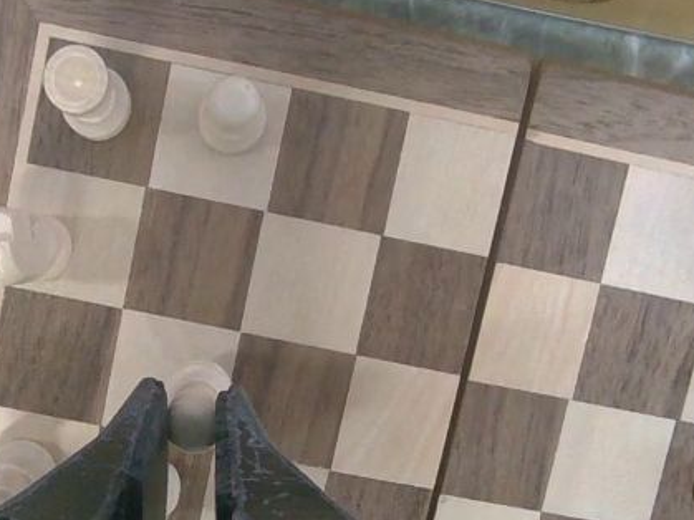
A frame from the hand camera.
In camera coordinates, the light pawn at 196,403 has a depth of fourteen centimetres.
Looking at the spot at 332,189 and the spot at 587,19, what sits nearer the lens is the spot at 332,189.
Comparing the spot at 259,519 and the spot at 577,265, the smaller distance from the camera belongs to the spot at 259,519.
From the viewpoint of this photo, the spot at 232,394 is thirteen centimetres away.
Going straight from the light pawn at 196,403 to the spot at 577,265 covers eleven centimetres.
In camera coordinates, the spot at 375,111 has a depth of eighteen centimetres.
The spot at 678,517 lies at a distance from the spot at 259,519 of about sixteen centimetres.
